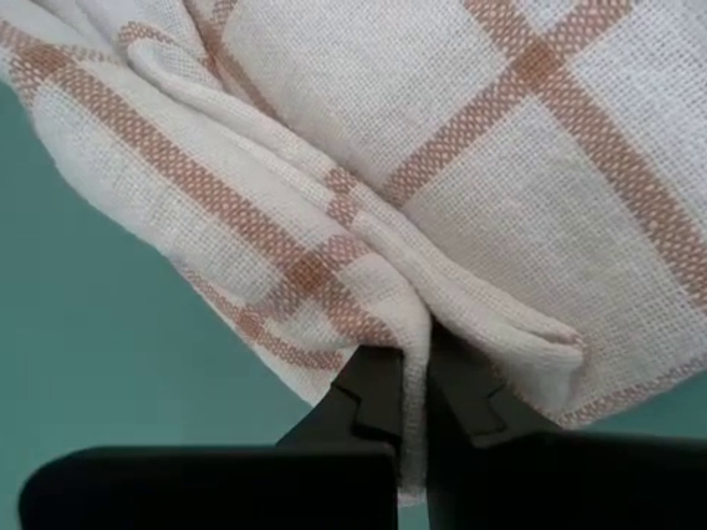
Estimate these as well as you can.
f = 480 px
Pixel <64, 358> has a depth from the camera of 16.4 cm.
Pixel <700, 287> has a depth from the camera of 9.1 cm.
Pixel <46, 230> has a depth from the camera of 16.1 cm.
